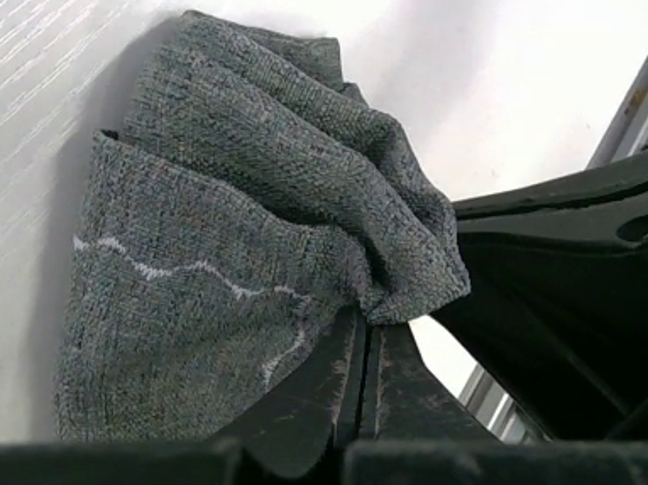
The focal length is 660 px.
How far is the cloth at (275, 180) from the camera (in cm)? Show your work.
Real size ≈ 7.9 cm
Endpoints: (71, 293), (390, 118)
Size in pixels = √((390 - 71)² + (293 - 118)²) = 364 px
Depth = focal length · real size / size in pixels = 660 · 7.9 / 364 = 14.3 cm
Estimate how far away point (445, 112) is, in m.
0.253
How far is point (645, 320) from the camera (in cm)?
14.0
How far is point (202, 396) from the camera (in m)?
0.149
